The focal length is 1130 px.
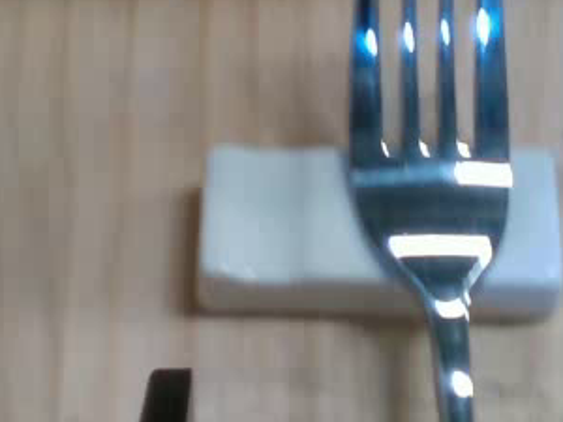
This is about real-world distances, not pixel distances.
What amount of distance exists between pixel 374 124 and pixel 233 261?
0.04m

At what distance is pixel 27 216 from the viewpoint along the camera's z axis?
0.816ft

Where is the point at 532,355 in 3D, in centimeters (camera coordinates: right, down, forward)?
(5.1, 3.0, 23.5)

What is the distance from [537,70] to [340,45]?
0.149 feet

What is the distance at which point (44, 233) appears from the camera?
24.7 centimetres

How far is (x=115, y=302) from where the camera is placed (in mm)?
240

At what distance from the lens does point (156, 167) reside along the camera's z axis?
0.25 meters

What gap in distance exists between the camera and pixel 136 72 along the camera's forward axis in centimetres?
26.5

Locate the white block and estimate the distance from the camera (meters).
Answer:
(267, 256), 0.227 meters

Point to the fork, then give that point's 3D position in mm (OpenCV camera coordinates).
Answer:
(432, 203), at (30, -1, 227)

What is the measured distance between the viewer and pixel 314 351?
23.5 centimetres

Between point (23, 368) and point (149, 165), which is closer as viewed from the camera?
point (23, 368)

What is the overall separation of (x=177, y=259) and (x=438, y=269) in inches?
2.24

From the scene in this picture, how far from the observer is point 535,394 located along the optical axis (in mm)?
232

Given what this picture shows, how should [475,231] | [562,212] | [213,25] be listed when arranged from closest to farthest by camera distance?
1. [475,231]
2. [562,212]
3. [213,25]

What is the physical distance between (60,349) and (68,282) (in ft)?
0.05

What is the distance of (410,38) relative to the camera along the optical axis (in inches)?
9.33

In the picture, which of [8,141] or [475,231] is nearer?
[475,231]

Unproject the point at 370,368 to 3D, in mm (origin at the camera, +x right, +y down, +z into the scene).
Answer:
(18, 32, 233)
